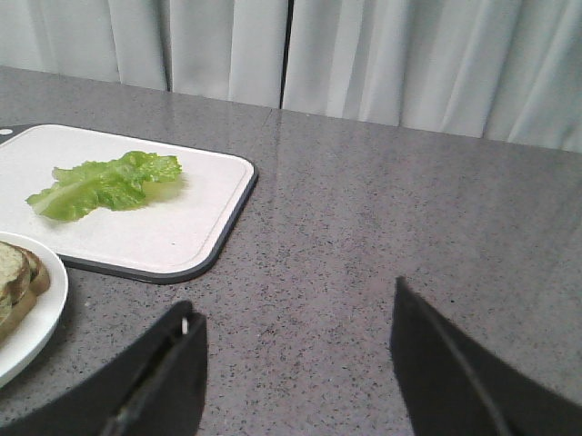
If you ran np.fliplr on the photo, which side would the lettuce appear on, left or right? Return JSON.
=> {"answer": "right"}
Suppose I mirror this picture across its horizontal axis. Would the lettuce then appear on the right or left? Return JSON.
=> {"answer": "left"}
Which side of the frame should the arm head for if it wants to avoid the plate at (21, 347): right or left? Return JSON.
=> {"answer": "right"}
